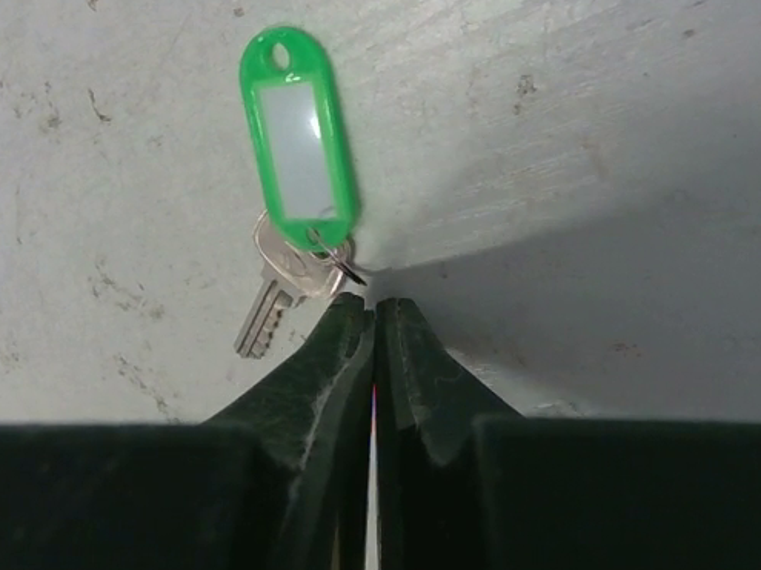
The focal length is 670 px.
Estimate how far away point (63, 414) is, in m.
0.236
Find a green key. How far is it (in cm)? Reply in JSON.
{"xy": [285, 74], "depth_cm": 14.1}
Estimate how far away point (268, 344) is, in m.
0.176
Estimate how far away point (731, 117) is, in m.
0.108
